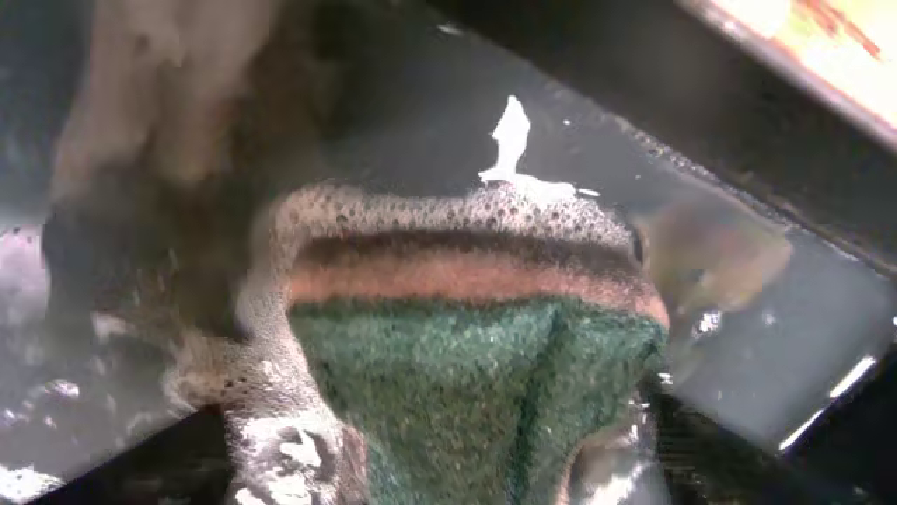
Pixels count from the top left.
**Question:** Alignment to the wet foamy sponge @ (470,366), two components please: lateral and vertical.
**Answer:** right: 0.4 centimeters; up: 2.6 centimeters

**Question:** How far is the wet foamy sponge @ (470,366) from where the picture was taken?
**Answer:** 7.0 centimeters

